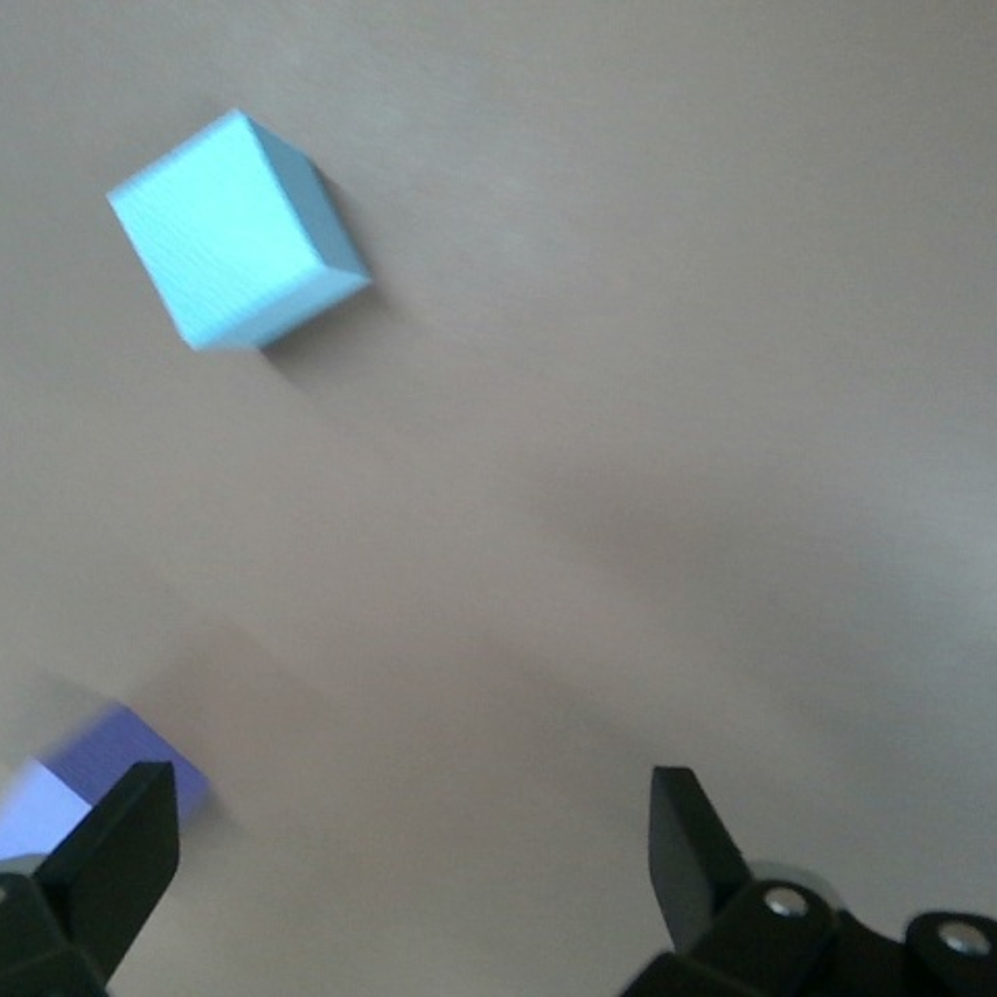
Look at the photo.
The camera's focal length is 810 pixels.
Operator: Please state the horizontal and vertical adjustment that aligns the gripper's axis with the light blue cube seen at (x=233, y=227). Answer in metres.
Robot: left 0.071m, up 0.150m
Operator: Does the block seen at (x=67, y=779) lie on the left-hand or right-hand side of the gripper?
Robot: left
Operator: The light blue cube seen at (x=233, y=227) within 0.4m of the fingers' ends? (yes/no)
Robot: yes
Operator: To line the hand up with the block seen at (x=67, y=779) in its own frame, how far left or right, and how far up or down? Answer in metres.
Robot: left 0.161m, down 0.071m
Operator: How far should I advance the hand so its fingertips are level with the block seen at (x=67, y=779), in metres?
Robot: 0.175m
